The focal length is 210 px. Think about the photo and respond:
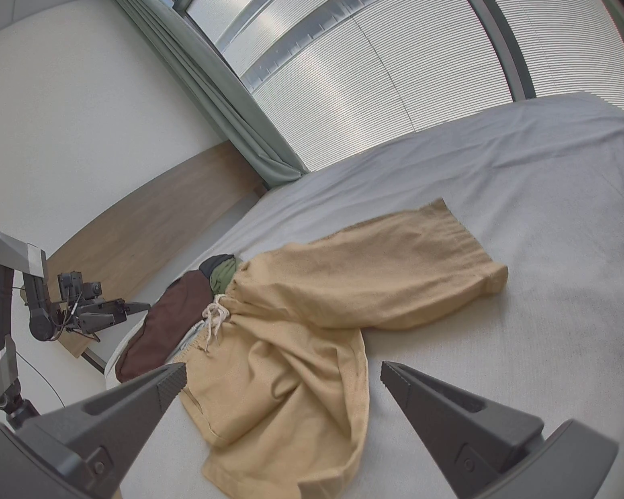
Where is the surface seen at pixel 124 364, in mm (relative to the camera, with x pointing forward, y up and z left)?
(372, -308, 495)

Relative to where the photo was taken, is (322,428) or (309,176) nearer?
(322,428)

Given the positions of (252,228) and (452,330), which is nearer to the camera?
(452,330)

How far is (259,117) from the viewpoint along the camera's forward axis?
111.1 cm

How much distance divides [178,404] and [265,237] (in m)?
0.514

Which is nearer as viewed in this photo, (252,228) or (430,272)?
(430,272)

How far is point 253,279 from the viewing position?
37.2cm

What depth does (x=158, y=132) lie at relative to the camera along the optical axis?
0.925 m

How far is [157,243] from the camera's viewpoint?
2.758 feet

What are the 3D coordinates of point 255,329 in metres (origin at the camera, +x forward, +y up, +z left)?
(0.271, -0.112, 0.077)

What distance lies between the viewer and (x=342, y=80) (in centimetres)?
93.9

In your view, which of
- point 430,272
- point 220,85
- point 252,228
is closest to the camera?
point 430,272

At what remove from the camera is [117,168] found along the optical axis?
0.741 meters

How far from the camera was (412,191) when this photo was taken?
1.401 feet

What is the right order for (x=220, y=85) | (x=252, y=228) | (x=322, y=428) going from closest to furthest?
(x=322, y=428), (x=252, y=228), (x=220, y=85)

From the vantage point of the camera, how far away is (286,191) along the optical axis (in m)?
1.122

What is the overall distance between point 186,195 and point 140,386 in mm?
1189

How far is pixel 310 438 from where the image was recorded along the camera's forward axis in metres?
0.147

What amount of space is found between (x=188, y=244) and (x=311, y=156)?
914 mm

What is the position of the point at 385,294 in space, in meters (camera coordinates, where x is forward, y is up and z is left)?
(0.208, -0.045, -0.076)

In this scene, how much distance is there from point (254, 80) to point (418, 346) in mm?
1534

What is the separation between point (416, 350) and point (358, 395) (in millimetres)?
68

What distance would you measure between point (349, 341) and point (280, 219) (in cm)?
57.0
